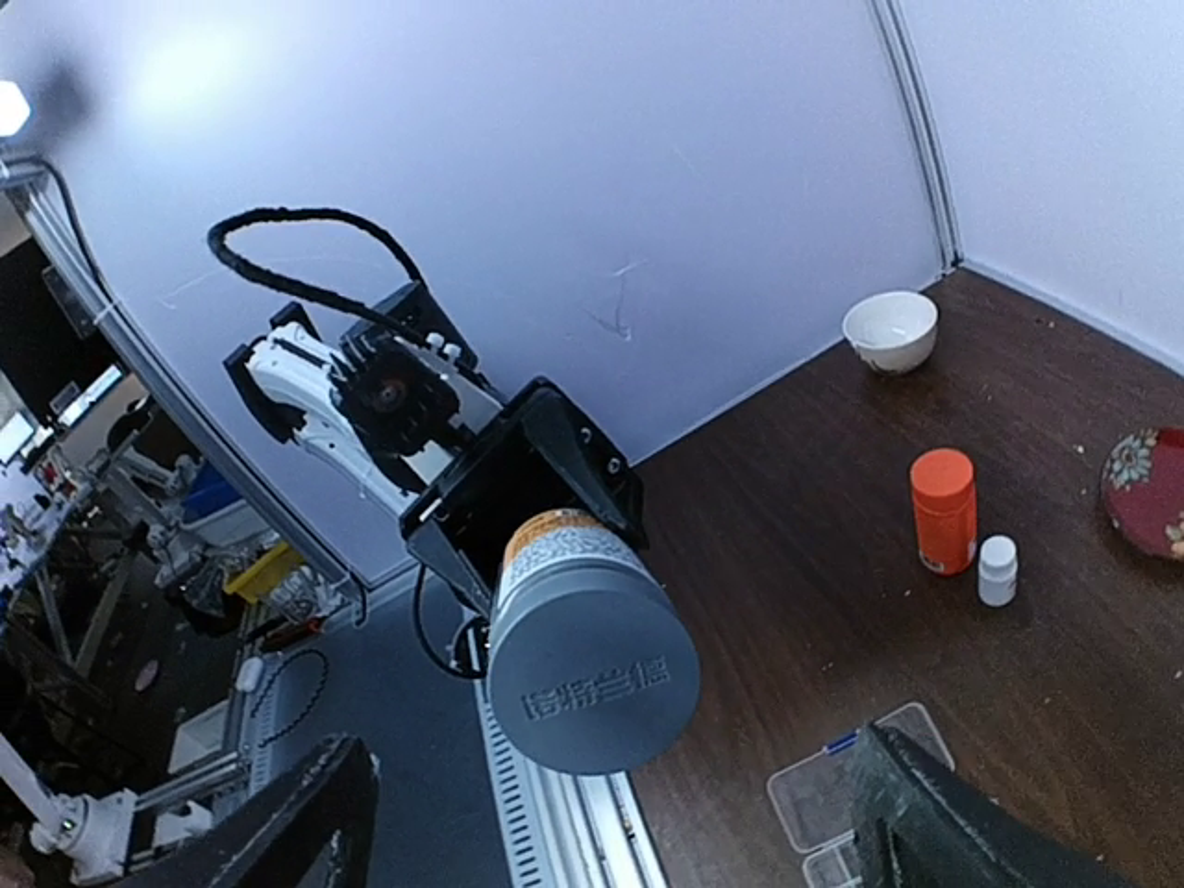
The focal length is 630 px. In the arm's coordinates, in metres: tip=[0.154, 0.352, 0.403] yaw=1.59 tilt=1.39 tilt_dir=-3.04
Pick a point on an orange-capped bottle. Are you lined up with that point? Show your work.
Orange-capped bottle: at (944, 494)
Spot straight below the gripper: below the picture
Offset right in the picture ≈ 0.156 m
Offset up in the picture ≈ 0.276 m
Picture right, in the arm's axes = (cos(yaw), sin(yaw)) = (cos(1.59), sin(1.59)) = (-0.019, 1.000)
Picture up, in the arm's axes = (-sin(yaw), cos(yaw)) = (-1.000, -0.019)
Move = offset right · picture right + offset up · picture up = 0.156 · (-0.019, 1.000) + 0.276 · (-1.000, -0.019) = (-0.279, 0.151) m
New position = tip + move = (0.154, 0.352) + (-0.279, 0.151) = (-0.125, 0.503) m
Length of the move = √((-0.279)² + 0.151²) = 0.317 m
Lined up (within 0.02 m)? 0.317 ≥ 0.02, so no
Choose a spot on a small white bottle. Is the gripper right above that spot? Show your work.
Small white bottle: at (996, 555)
Spot straight below the gripper: below the picture
Offset right in the picture ≈ 0.184 m
Offset up in the picture ≈ 0.241 m
Picture right, in the arm's axes = (cos(yaw), sin(yaw)) = (cos(1.59), sin(1.59)) = (-0.019, 1.000)
Picture up, in the arm's axes = (-sin(yaw), cos(yaw)) = (-1.000, -0.019)
Move = offset right · picture right + offset up · picture up = 0.184 · (-0.019, 1.000) + 0.241 · (-1.000, -0.019) = (-0.244, 0.179) m
New position = tip + move = (0.154, 0.352) + (-0.244, 0.179) = (-0.090, 0.531) m
Length of the move = √((-0.244)² + 0.179²) = 0.303 m
Lined up (within 0.02 m)? 0.303 ≥ 0.02, so no
